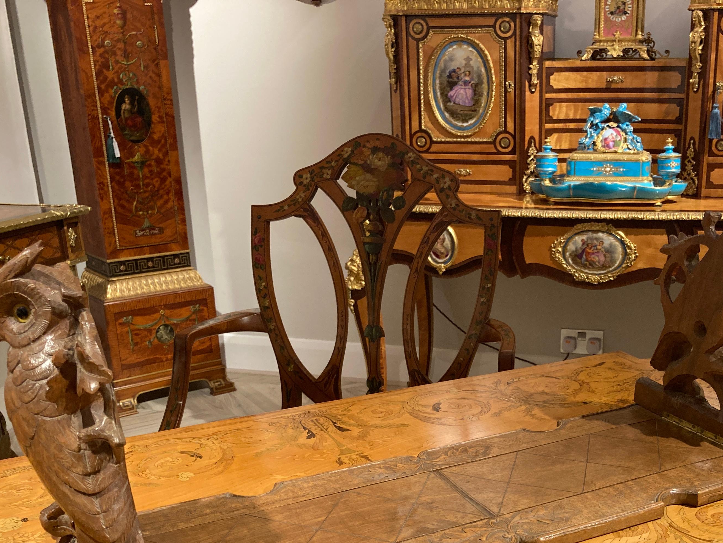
the shield back chair distance from viewpoint:
7.7 ft
object width the shield back chair:
1.6 ft
